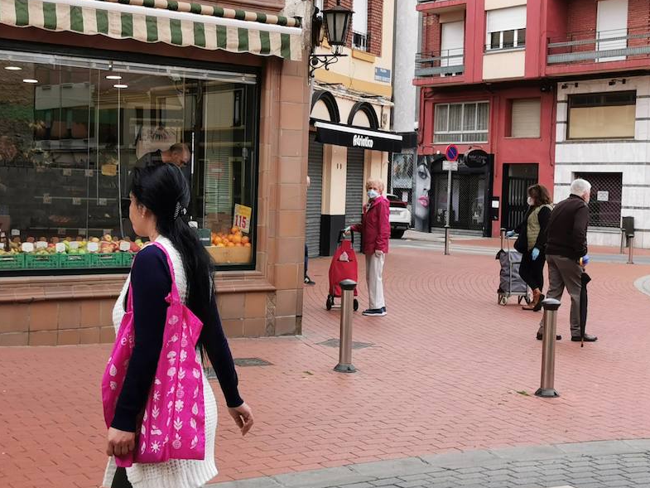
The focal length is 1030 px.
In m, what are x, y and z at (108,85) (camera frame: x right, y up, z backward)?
(-2.31, 1.69, -10.92)

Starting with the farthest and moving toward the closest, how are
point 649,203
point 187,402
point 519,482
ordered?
point 649,203, point 519,482, point 187,402

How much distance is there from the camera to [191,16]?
10517 mm

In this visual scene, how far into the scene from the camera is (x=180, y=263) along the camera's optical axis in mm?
3633

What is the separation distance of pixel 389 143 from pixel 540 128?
16.9 m

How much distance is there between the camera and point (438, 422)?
7.97m

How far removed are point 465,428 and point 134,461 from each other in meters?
4.68

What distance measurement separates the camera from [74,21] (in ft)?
32.1

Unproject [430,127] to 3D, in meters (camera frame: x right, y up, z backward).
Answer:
(4.47, 4.98, -44.22)

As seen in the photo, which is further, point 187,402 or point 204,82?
point 204,82

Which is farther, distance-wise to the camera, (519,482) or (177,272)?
(519,482)

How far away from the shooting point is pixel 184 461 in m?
3.56

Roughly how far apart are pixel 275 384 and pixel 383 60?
18.1 m

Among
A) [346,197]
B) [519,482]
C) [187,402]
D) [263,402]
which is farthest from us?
[346,197]

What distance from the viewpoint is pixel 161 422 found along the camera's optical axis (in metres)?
3.50

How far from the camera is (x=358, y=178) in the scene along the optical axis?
2658 centimetres

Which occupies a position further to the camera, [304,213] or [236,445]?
[304,213]

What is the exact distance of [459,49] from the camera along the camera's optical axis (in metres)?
42.5

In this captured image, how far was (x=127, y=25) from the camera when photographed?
10074mm

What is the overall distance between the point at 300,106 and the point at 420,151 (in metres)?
32.9

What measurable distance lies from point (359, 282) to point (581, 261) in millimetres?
5999

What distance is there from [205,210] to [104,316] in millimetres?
1950

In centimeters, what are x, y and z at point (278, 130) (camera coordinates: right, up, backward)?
(-53, 129, -1172)
